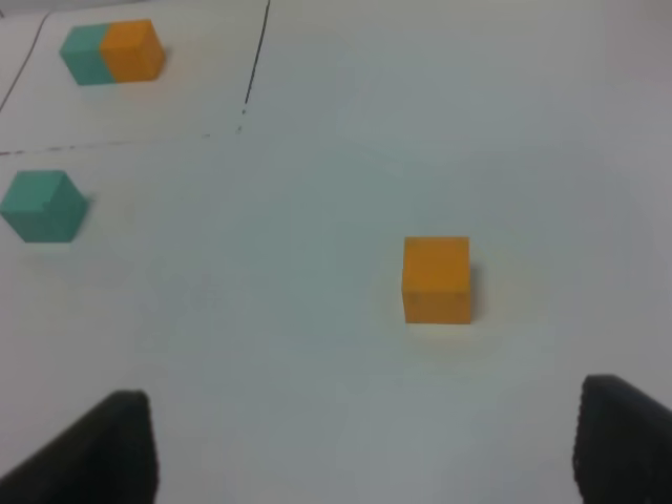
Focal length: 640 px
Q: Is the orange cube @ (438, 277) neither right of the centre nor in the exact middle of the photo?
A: no
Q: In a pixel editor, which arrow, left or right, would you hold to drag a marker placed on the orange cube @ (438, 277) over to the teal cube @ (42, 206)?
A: left
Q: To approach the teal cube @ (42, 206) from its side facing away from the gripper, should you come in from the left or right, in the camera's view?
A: left
